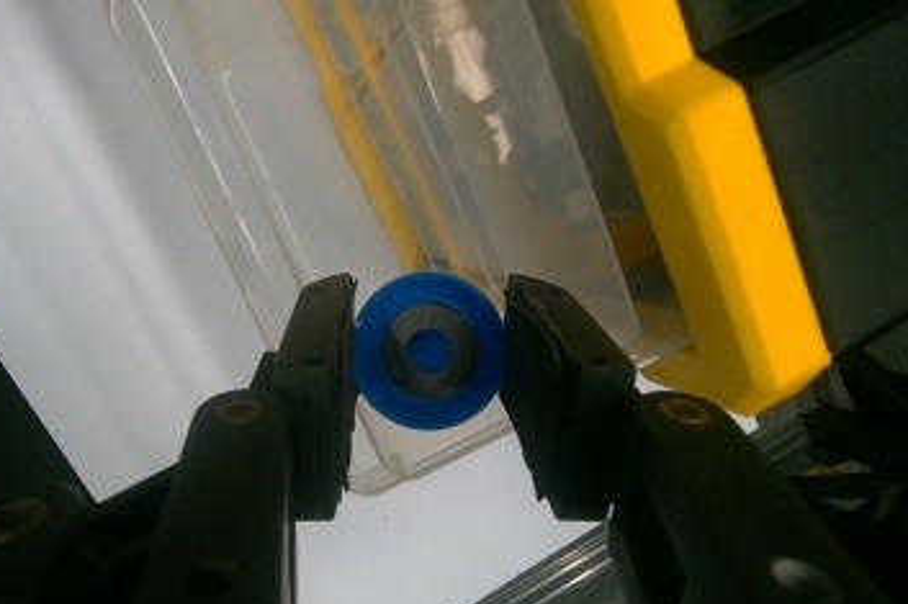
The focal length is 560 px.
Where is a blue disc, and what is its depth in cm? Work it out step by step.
Location: (420, 409)
Opposite edges: (429, 273), (429, 427)
Apparent span = 427 - 273 = 154 px
Actual span ~ 2.5 cm
Depth = focal length * actual span / apparent span = 560 * 2.5 / 154 = 9.1 cm
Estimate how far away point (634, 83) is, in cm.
11.9
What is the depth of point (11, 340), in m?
0.37
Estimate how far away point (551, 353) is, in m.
0.08
